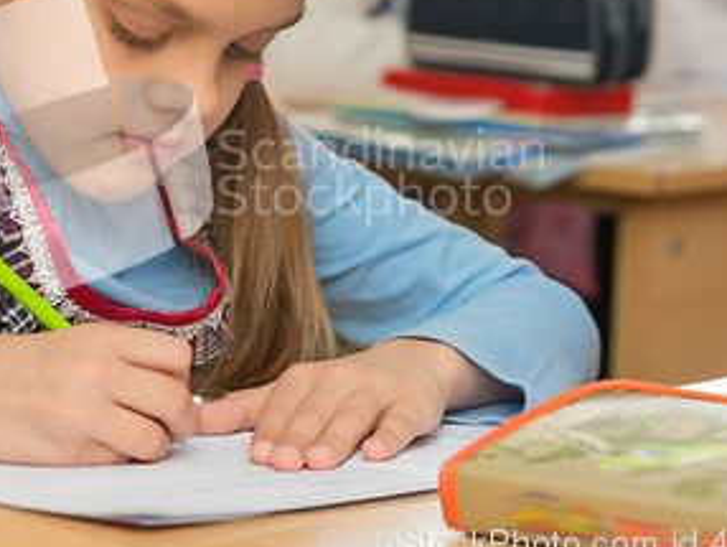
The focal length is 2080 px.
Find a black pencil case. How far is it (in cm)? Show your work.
Position in the image: (532, 19)
Endpoints: (410, 11), (652, 26)
Apparent size = √((652 − 410)² + (26 − 11)²) = 242 px
Physical size ≈ 20.1 cm
Depth = focal length × physical size ÷ apparent size = 2080 × 20.1 ÷ 242 = 172.8 cm
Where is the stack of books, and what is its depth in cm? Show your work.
Position in the image: (496, 125)
Endpoints: (298, 115), (700, 131)
Apparent size = √((700 − 298)² + (131 − 115)²) = 402 px
Physical size ≈ 31.7 cm
Depth = focal length × physical size ÷ apparent size = 2080 × 31.7 ÷ 402 = 164.0 cm
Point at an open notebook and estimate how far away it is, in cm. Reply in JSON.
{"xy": [194, 482], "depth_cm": 92.1}
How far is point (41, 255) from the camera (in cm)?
108.6
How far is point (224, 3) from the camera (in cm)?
105.1
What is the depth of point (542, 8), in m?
1.71
